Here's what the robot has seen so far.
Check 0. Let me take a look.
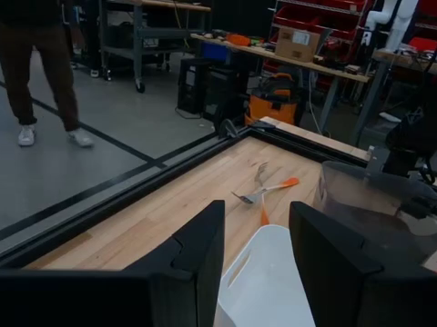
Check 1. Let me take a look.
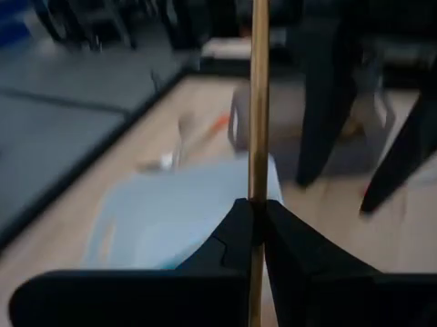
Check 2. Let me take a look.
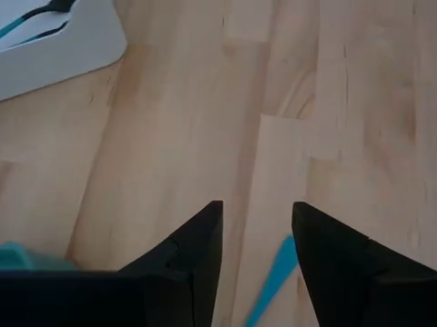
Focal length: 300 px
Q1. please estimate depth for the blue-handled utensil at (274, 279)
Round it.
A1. about 0.2 m

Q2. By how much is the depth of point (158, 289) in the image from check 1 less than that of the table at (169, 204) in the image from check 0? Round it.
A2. 0.5 m

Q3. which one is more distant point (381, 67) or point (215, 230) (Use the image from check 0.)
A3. point (381, 67)

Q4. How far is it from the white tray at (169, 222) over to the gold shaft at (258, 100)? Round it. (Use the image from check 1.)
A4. about 0.3 m

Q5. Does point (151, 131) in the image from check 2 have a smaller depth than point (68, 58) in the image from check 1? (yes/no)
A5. yes

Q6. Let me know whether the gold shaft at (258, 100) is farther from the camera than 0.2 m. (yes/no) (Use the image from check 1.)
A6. no

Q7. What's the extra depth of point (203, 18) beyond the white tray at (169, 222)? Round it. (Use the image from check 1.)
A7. about 2.3 m

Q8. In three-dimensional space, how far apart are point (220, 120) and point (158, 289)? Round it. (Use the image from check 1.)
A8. about 0.5 m

